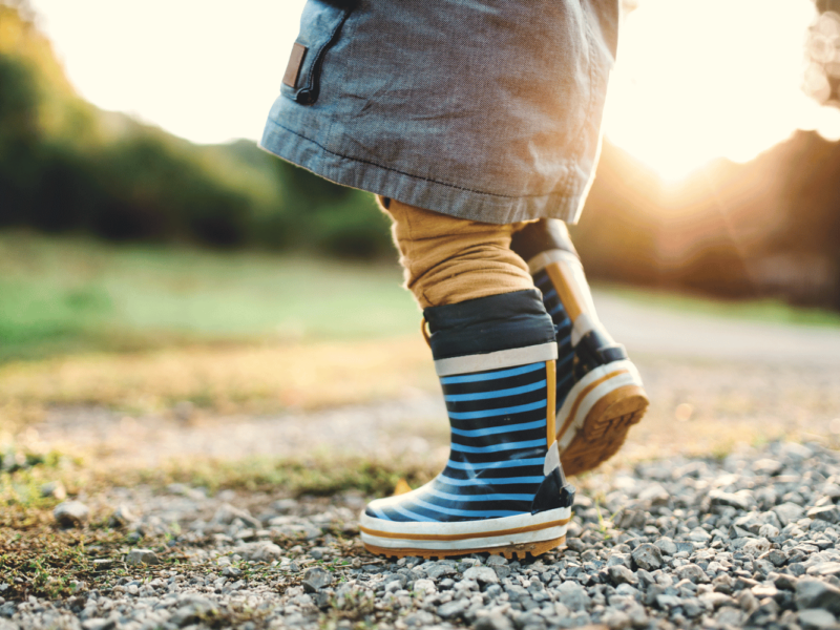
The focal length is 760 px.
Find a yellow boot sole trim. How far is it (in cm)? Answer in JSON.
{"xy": [462, 536], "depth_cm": 57.8}
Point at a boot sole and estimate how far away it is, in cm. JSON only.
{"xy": [468, 537], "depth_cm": 57.8}
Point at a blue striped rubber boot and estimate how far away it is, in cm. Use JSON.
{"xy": [486, 441], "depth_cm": 59.2}
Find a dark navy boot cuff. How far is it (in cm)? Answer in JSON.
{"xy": [489, 324], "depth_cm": 57.5}
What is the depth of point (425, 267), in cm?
59.4
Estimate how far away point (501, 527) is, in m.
0.57
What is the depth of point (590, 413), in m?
0.64
